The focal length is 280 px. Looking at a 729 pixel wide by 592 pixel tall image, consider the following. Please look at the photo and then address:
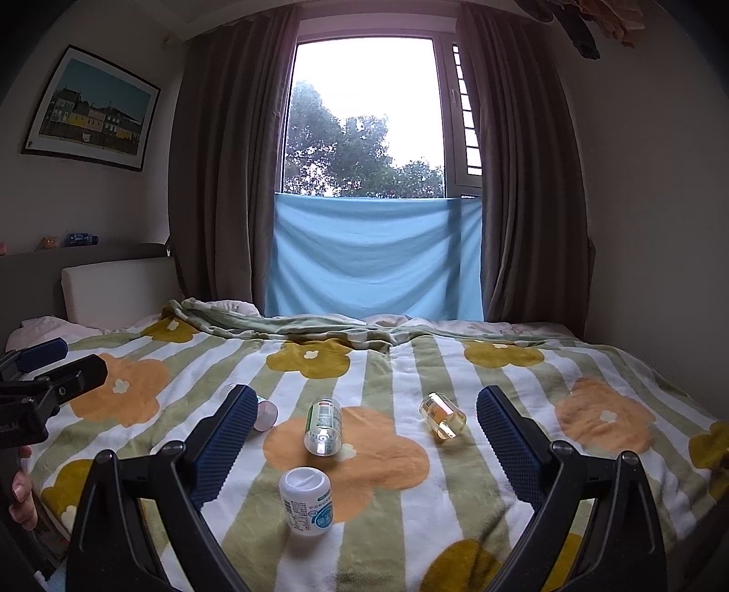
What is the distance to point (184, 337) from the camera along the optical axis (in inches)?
31.47

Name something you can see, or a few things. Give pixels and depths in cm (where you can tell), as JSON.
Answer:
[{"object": "blue cloth", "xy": [378, 260], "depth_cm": 133.2}, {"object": "small yellowish cup", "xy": [442, 416], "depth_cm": 43.8}, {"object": "white cup", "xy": [306, 500], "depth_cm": 25.0}, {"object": "red-labelled cup", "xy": [265, 414], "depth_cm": 46.5}, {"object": "green-labelled clear cup", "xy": [324, 426]}, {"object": "headboard cushion", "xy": [113, 291]}]

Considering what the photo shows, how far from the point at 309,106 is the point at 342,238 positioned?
2.612 ft

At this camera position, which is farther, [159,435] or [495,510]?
[159,435]

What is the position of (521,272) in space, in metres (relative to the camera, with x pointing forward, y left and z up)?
(1.111, -0.708, 0.162)

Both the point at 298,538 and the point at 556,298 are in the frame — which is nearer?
the point at 298,538

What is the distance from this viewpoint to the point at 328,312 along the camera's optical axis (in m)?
1.38

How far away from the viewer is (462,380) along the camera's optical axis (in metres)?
0.62

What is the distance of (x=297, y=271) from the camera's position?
1.36m

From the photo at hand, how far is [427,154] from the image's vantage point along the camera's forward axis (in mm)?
1273

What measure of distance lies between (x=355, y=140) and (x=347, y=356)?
110.8 centimetres

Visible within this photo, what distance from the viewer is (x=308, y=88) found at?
1202 mm

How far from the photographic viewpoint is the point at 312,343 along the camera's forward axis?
0.87m

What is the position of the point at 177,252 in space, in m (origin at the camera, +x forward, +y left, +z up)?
(1.175, 0.934, 0.282)

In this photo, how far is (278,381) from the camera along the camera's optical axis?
65.2 centimetres

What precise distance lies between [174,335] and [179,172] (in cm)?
91.6

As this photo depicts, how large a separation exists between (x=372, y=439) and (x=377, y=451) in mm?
35

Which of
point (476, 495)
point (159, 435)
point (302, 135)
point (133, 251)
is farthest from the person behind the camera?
point (302, 135)
